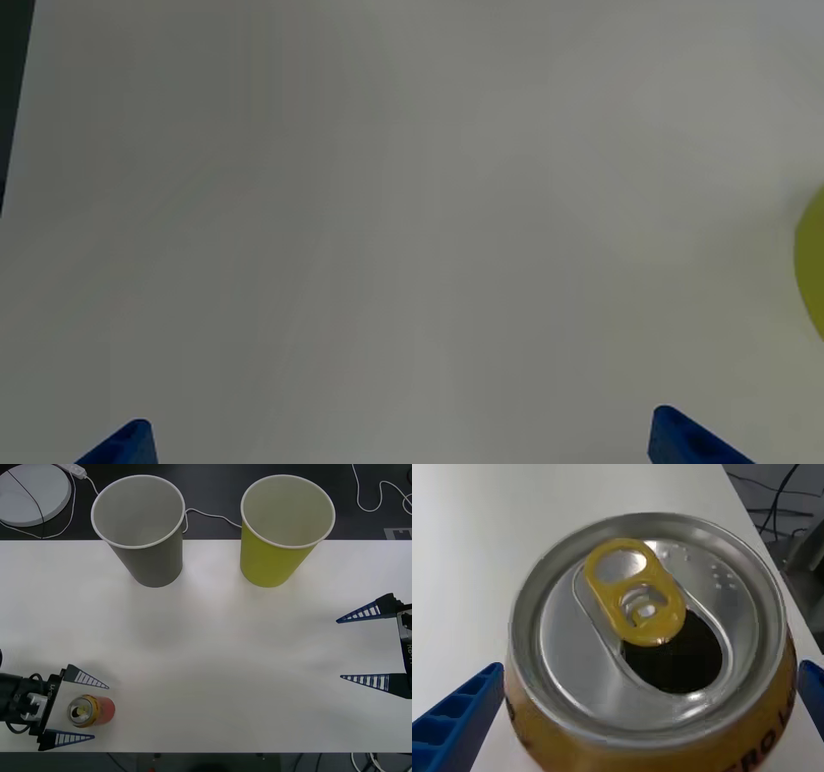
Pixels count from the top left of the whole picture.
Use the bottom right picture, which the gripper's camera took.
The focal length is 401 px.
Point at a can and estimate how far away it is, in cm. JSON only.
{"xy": [651, 680], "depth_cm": 7.4}
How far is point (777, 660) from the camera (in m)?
0.07
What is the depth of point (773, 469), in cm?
153.5
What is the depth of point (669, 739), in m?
0.07
